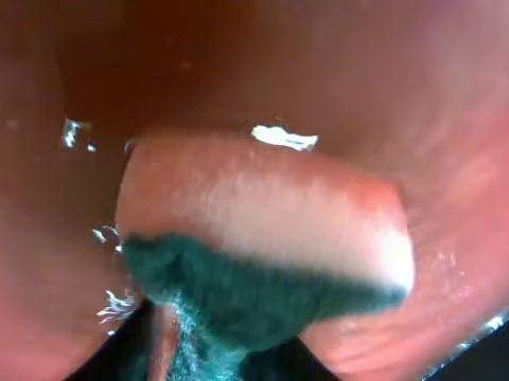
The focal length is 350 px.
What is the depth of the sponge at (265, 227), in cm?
7.2
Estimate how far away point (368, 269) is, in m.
0.07
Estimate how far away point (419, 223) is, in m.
0.08
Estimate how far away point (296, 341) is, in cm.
6.8
